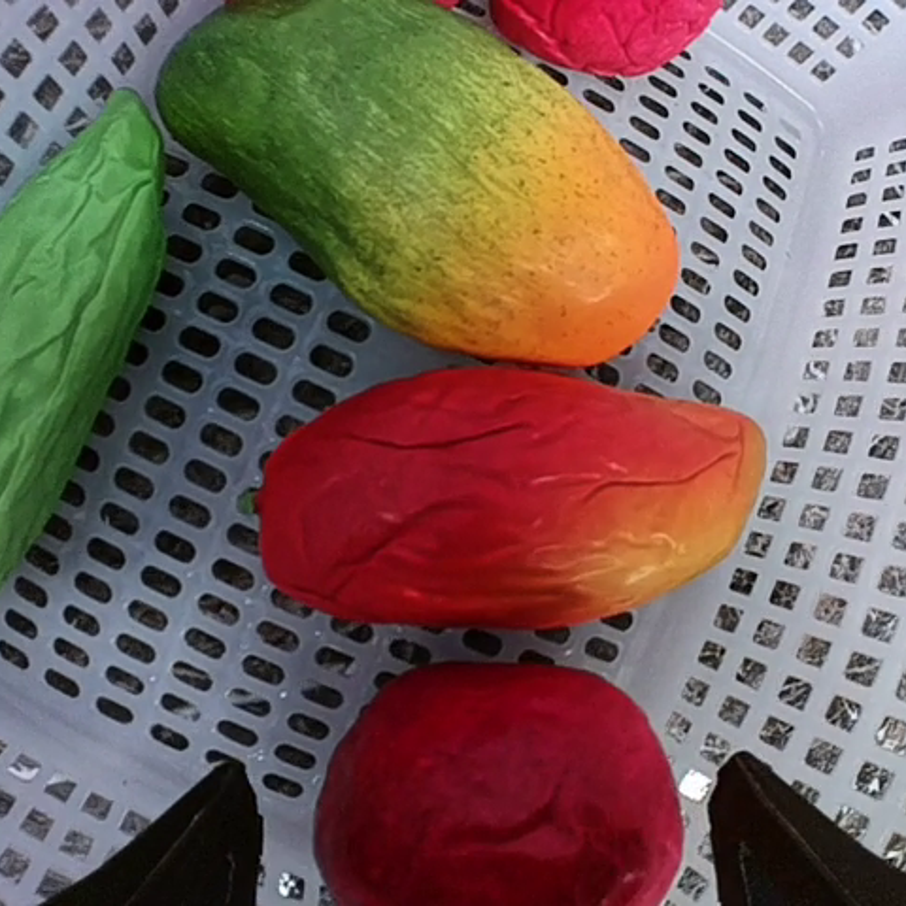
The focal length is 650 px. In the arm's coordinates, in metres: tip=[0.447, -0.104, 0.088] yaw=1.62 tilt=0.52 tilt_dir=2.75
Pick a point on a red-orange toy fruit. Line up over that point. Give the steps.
Red-orange toy fruit: pixel (491, 784)
Going straight down, the gripper lands at: (487, 797)
Error right in the image ≈ 0.001 m
Error up in the image ≈ 0.001 m
Image right, in the arm's axes = (cos(yaw), sin(yaw)) = (cos(1.62), sin(1.62)) = (-0.049, 0.999)
Image up, in the arm's axes = (-sin(yaw), cos(yaw)) = (-0.999, -0.049)
Move = error right × image right + error up × image up = 0.001 × (-0.049, 0.999) + 0.001 × (-0.999, -0.049) = (-0.001, 0.001) m
Goal = tip + move = (0.447, -0.104) + (-0.001, 0.001) = (0.446, -0.103) m
Distance to move = √((-0.001)² + 0.001²) = 0.001 m
Lined up before moving (within 0.02 m)? 0.001 < 0.02, so yes
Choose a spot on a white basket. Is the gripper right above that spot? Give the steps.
White basket: pixel (863, 161)
Going straight down, the gripper lands at: (487, 797)
Error right in the image ≈ 0.140 m
Error up in the image ≈ 0.149 m
Image right, in the arm's axes = (cos(yaw), sin(yaw)) = (cos(1.62), sin(1.62)) = (-0.049, 0.999)
Image up, in the arm's axes = (-sin(yaw), cos(yaw)) = (-0.999, -0.049)
Move = error right × image right + error up × image up = 0.140 × (-0.049, 0.999) + 0.149 × (-0.999, -0.049) = (-0.156, 0.133) m
Goal = tip + move = (0.447, -0.104) + (-0.156, 0.133) = (0.291, 0.029) m
Distance to move = √((-0.156)² + 0.133²) = 0.205 m
Lined up (within 0.02 m)? 0.205 ≥ 0.02, so no
